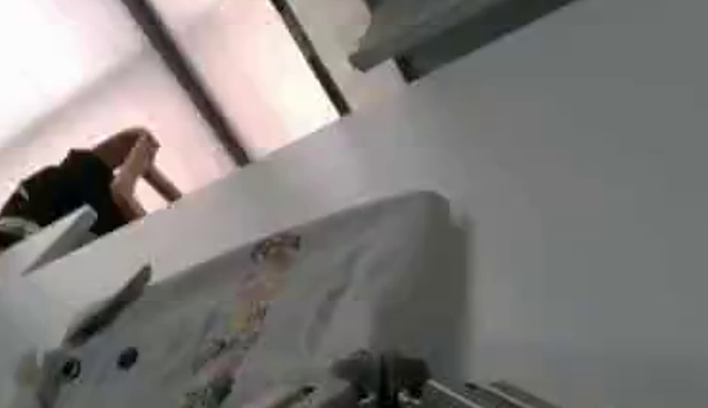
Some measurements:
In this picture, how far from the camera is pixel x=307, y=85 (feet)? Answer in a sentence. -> Seen from the camera, pixel x=307, y=85 lies at a depth of 6.1 ft.
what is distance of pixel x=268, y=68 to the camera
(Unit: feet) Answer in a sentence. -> In this image, the depth of pixel x=268, y=68 is roughly 6.1 ft.
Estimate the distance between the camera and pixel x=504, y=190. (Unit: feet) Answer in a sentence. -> The camera depth at pixel x=504, y=190 is 1.1 ft.
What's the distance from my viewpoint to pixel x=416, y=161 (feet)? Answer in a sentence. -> Along the camera's viewing axis, pixel x=416, y=161 is 1.4 ft out.
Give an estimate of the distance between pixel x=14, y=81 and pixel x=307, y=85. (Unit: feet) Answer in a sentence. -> The actual distance between pixel x=14, y=81 and pixel x=307, y=85 is close to 3.3 ft.
